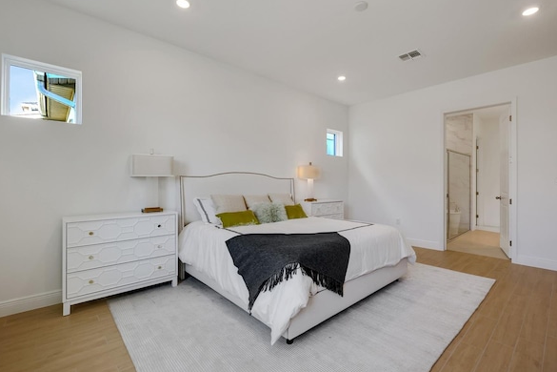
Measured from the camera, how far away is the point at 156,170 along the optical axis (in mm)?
3019

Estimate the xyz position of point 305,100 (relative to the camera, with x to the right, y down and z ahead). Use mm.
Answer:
(522, -1670, 5086)

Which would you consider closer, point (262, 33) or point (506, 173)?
point (262, 33)

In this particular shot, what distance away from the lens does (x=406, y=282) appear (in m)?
3.11

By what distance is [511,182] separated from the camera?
3889 mm

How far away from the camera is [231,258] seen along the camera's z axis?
94.0 inches

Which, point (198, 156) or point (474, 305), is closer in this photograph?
point (474, 305)

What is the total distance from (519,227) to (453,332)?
2.82 meters

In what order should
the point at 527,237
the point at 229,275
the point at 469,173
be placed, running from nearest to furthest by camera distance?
the point at 229,275, the point at 527,237, the point at 469,173

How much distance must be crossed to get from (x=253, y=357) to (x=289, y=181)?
3.27 meters

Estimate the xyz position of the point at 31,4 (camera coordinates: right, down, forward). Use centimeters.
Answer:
(-236, -174, 254)

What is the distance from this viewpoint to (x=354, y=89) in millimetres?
4905

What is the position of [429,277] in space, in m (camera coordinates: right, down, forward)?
(1.90, 1.14, 3.28)

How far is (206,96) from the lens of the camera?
3.71 meters

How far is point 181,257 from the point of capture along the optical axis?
122 inches

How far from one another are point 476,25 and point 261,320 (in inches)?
147

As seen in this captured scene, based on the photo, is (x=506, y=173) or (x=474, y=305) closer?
(x=474, y=305)

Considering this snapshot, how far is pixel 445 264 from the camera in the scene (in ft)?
12.4

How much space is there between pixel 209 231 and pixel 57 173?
5.24 ft

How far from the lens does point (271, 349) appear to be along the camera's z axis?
1906mm

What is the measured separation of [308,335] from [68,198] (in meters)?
2.66

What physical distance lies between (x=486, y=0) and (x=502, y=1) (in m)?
0.16

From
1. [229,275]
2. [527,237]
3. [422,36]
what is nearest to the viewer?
[229,275]
